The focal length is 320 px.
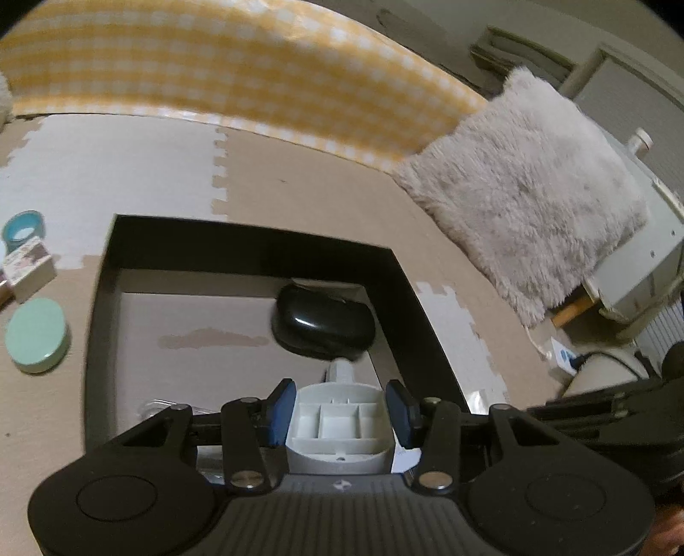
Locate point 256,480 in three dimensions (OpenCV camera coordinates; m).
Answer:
(-0.018, 0.036, 0.060)

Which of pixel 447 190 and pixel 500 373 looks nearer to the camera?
pixel 500 373

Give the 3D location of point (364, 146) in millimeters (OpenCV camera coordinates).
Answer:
(40, -287, 499)

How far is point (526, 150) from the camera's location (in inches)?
15.24

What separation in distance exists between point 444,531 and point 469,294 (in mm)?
405

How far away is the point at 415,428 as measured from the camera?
103 mm

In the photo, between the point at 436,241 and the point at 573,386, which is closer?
the point at 573,386

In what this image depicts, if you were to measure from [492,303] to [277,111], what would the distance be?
429mm

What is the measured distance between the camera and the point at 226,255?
0.20m

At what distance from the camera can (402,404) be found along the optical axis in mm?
118

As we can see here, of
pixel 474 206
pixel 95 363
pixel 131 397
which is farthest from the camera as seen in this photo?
pixel 474 206

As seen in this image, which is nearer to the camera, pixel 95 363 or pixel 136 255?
pixel 95 363

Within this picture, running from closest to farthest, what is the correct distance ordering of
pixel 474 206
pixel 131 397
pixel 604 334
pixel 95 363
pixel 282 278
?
pixel 95 363
pixel 131 397
pixel 282 278
pixel 474 206
pixel 604 334

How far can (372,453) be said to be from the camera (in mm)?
119

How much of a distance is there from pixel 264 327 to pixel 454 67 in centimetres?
189.1

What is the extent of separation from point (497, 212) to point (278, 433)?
1.496 ft

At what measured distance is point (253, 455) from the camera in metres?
0.07

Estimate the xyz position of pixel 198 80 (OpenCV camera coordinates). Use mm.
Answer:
(-192, -313, 313)

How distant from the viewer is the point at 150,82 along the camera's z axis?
28.9cm

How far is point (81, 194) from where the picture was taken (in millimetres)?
209

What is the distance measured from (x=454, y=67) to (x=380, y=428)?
1943 mm

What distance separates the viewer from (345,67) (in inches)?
13.51

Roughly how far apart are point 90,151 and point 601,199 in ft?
2.29
